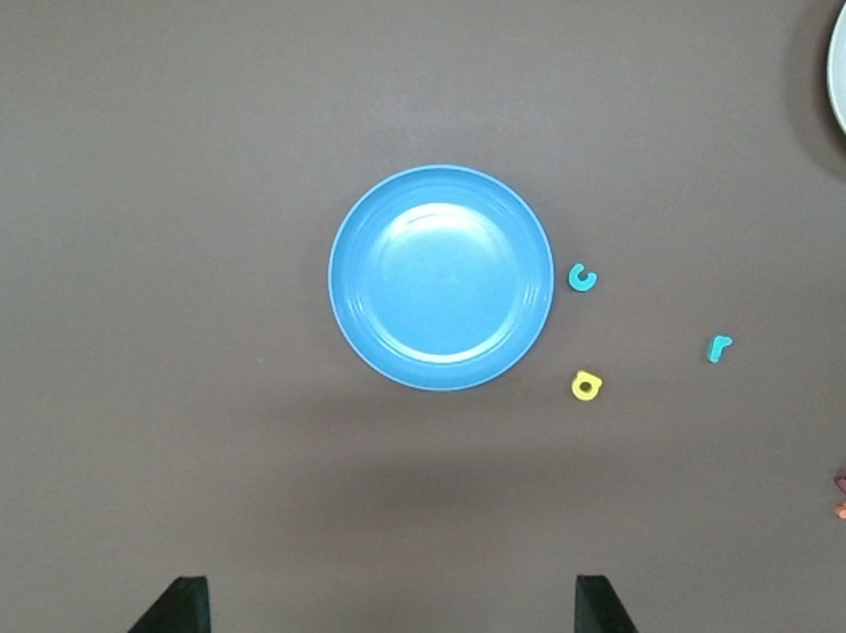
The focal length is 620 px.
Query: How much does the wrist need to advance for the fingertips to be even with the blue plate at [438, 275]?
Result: Around 41.1 centimeters
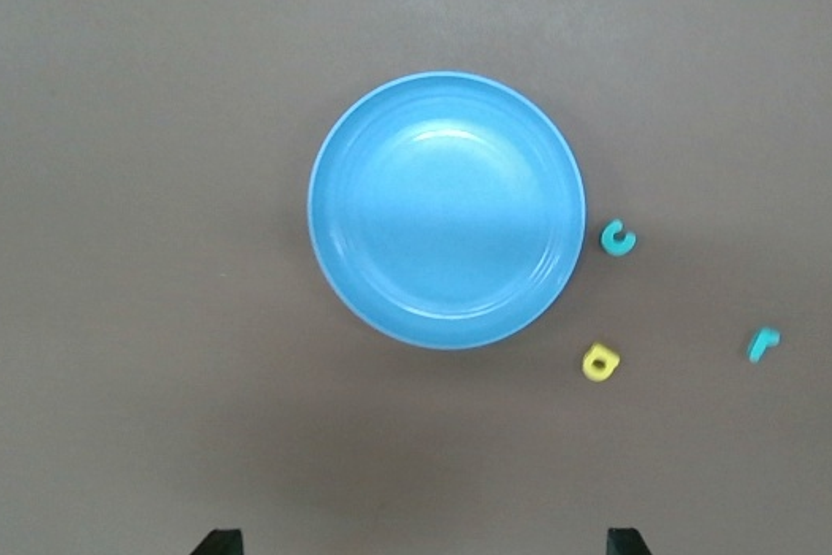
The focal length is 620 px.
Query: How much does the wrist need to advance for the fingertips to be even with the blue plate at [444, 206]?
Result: Around 30.3 centimeters
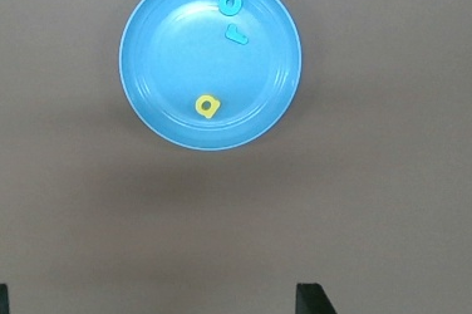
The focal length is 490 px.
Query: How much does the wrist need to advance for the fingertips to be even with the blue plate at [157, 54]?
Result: Around 39.3 centimeters
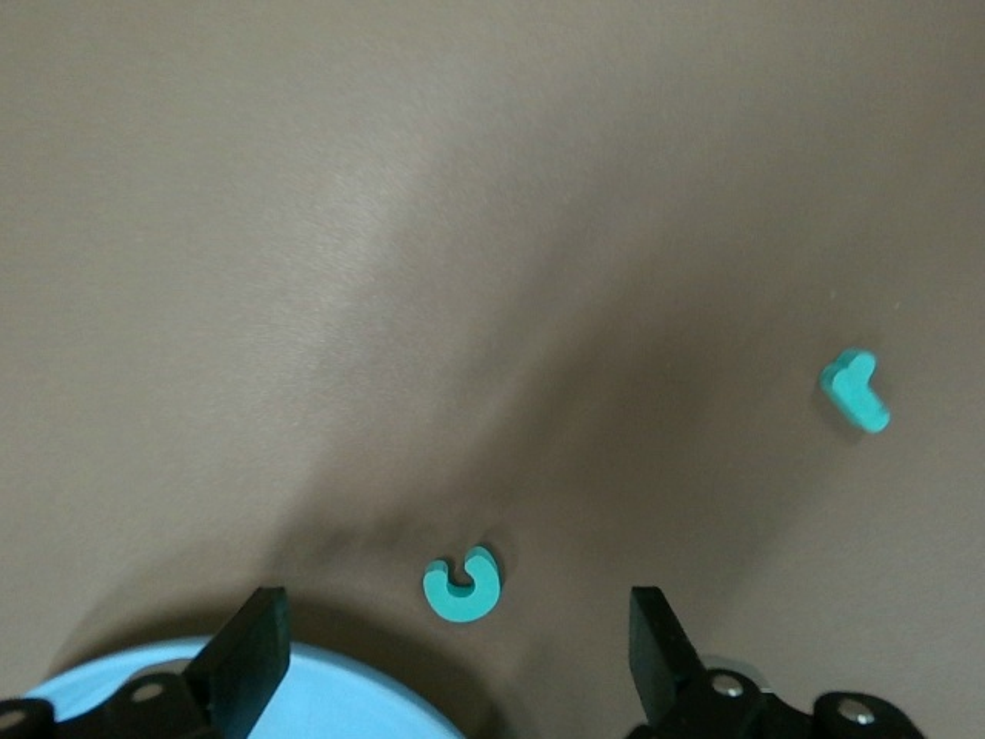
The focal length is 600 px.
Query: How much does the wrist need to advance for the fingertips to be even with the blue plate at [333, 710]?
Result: Around 3.0 centimeters
